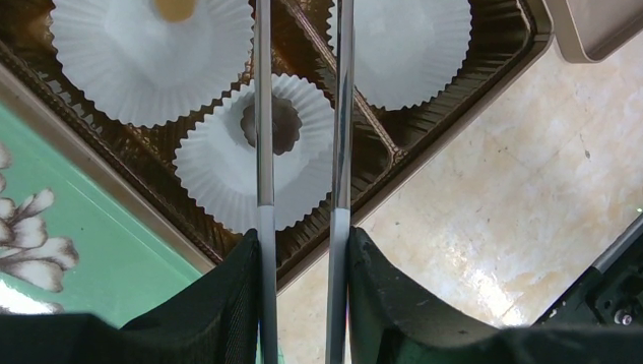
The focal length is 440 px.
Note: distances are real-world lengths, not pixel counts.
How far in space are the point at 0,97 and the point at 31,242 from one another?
0.228 feet

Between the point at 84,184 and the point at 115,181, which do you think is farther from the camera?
the point at 84,184

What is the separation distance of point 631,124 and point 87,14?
0.366 meters

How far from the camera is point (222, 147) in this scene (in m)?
0.212

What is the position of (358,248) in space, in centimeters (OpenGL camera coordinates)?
(1.0, -1.9, -12.3)

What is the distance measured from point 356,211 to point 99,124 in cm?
12.0

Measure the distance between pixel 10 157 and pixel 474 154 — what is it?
26.2 centimetres

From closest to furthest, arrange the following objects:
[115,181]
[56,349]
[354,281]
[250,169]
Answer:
[56,349] < [354,281] < [115,181] < [250,169]

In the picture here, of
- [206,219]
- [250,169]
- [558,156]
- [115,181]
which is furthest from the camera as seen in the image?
[558,156]

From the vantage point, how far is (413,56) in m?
0.245

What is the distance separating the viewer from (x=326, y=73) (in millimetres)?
205

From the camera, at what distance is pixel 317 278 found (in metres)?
0.272

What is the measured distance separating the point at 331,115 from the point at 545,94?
0.548 ft

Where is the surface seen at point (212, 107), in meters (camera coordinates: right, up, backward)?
(-0.050, 0.034, -0.199)

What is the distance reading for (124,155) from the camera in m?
0.177

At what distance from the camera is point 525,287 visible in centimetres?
33.7

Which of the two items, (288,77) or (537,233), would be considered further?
(537,233)

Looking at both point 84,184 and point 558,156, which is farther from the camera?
point 558,156

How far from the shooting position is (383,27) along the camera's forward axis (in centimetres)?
24.1

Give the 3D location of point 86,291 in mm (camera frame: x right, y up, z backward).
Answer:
(-121, -56, -221)

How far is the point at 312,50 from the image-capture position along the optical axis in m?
0.199

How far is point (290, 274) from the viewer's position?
20.4 cm

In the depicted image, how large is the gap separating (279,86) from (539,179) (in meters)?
0.209
